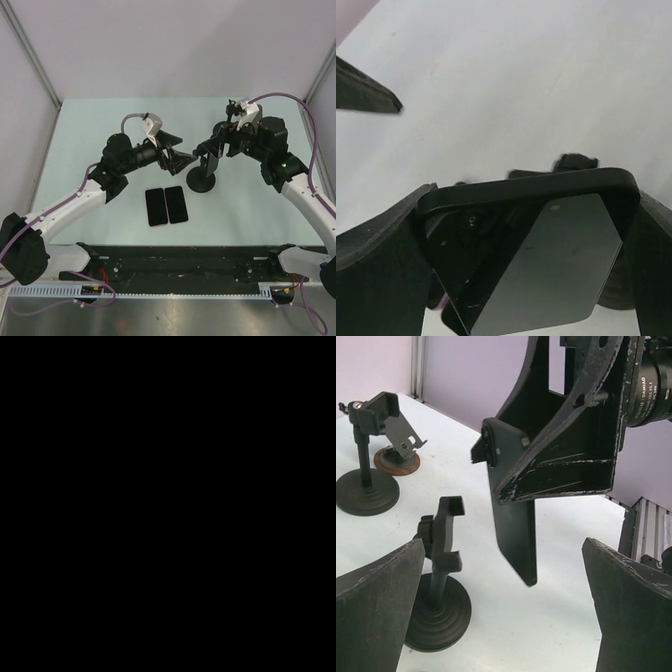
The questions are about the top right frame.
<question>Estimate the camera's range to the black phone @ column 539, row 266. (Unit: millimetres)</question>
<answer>Roughly 140 millimetres from the viewpoint.</answer>
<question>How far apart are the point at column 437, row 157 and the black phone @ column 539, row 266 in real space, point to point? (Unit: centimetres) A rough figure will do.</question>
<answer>Looks like 41 centimetres.</answer>
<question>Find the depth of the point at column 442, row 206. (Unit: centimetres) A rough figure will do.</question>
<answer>About 11 centimetres from the camera.</answer>
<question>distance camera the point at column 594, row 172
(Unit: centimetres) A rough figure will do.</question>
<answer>11 centimetres, roughly.</answer>
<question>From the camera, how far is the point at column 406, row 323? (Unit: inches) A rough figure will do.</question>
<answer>It's roughly 4 inches from the lens.</answer>
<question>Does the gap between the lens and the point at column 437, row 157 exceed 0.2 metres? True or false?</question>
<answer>true</answer>
